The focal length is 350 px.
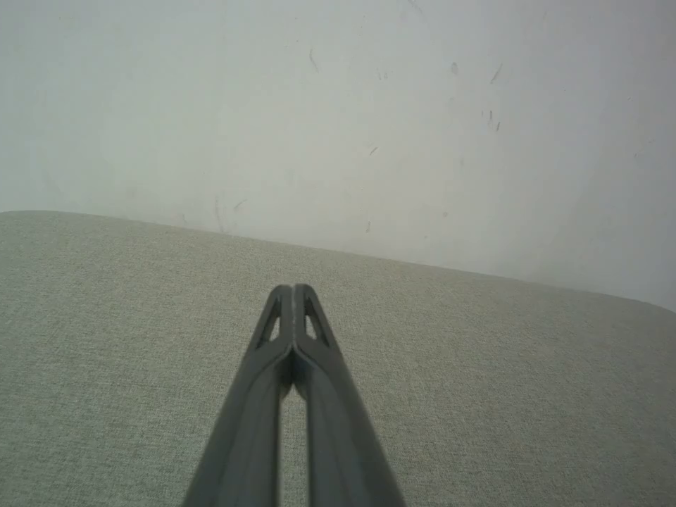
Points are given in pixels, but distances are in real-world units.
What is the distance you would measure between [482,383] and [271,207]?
42.1 cm

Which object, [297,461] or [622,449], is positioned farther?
[622,449]

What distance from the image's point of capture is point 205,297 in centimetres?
30.4

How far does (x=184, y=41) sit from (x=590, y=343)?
608 millimetres

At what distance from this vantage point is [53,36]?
42.6 centimetres

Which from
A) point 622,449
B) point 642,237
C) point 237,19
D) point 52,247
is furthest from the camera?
point 642,237

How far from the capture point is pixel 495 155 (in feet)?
1.880

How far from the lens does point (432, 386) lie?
10.49 inches

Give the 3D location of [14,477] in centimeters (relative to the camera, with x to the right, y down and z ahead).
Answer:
(-16.0, 11.2, 15.2)

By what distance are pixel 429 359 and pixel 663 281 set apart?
0.727m

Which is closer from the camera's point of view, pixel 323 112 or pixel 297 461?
pixel 297 461

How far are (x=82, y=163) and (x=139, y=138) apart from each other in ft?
0.367

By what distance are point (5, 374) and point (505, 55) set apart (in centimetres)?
65.0

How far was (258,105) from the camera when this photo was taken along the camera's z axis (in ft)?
1.648

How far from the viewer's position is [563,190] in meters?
0.613

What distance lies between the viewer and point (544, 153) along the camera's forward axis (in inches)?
22.75

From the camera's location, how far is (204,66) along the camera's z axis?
46.8cm

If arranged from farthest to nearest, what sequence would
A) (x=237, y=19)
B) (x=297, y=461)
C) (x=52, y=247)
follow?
(x=237, y=19) > (x=52, y=247) > (x=297, y=461)

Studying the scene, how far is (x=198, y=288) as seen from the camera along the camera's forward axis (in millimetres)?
314

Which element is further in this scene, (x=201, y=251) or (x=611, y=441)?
(x=201, y=251)

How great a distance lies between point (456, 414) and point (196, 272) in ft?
0.847

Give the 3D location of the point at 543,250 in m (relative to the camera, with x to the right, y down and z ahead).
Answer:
(0.377, -0.006, 0.673)

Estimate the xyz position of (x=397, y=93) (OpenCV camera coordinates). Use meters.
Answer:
(0.086, -0.236, 0.511)
